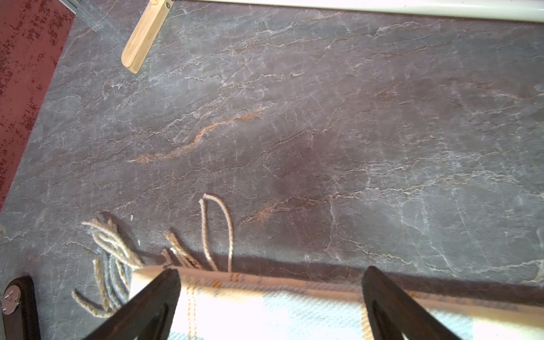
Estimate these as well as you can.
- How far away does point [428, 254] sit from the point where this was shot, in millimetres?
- I'd estimate 144 millimetres.
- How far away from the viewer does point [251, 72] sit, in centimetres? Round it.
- Its depth is about 22 centimetres.
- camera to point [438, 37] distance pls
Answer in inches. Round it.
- 7 inches from the camera.
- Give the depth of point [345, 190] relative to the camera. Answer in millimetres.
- It's roughly 169 millimetres from the lens.
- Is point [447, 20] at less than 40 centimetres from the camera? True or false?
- True
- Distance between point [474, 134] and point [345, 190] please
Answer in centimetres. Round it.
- Roughly 11 centimetres in a straight line.
